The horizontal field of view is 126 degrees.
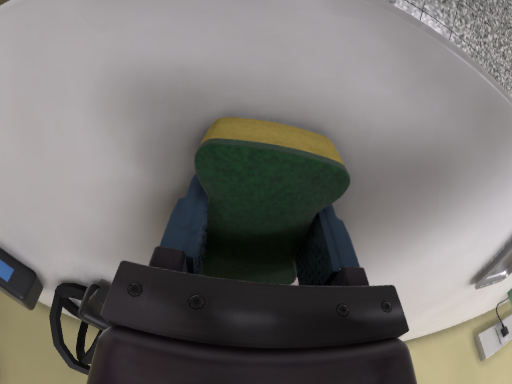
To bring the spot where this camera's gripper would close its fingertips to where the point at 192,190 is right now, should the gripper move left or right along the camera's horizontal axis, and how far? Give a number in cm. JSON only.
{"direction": "left", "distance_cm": 2.9}

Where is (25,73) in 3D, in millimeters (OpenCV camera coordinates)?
(-141, -73, 78)

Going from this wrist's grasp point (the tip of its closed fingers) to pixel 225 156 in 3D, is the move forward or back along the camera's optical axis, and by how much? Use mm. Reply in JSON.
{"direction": "back", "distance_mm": 47}

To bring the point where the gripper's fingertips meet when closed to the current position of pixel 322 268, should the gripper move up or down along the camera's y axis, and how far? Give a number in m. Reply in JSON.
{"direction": "down", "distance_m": 0.023}

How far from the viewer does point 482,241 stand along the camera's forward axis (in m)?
0.182

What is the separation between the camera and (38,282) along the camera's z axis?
0.795 ft

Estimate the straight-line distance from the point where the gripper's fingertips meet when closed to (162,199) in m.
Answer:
0.061

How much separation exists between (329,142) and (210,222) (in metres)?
0.068

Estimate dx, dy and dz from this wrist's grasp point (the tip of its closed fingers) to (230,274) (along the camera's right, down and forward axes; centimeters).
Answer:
(-1.6, 4.1, 0.2)

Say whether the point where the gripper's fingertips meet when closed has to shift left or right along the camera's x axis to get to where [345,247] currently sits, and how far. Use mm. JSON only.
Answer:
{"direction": "right", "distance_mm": 37}

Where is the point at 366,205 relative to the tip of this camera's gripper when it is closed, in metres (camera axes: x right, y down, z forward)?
(0.072, 0.000, 0.011)

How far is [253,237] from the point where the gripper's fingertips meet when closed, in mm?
24

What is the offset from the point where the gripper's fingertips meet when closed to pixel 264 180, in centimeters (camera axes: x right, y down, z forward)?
(0.3, -1.3, -4.1)

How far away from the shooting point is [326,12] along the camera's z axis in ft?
0.245

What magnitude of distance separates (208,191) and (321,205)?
0.049m

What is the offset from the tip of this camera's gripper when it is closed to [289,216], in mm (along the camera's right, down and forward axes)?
(14, 2, -29)

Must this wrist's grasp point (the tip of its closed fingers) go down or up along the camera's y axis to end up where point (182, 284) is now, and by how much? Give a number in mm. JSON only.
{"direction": "down", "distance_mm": 17}

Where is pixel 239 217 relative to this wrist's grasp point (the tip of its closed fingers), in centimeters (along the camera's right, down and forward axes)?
(-0.8, 0.2, -2.8)

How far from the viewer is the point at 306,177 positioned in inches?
3.51

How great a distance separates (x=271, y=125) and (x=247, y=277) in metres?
0.089
